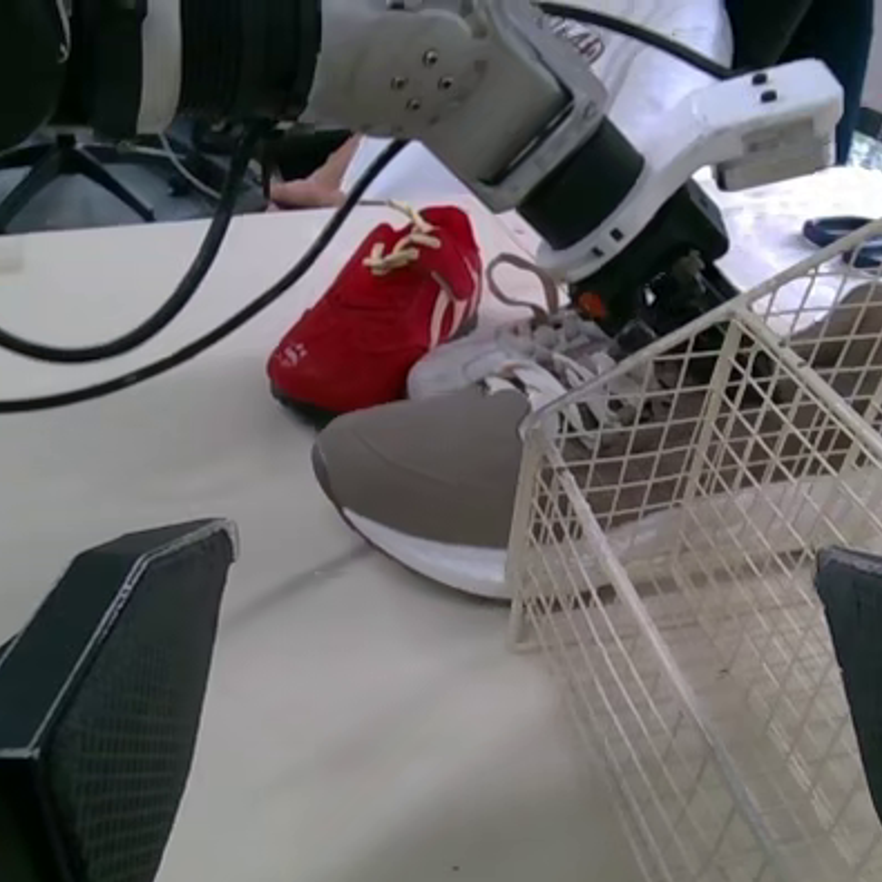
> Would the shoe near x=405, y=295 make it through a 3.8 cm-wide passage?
no
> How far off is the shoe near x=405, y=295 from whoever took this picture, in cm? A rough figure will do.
44
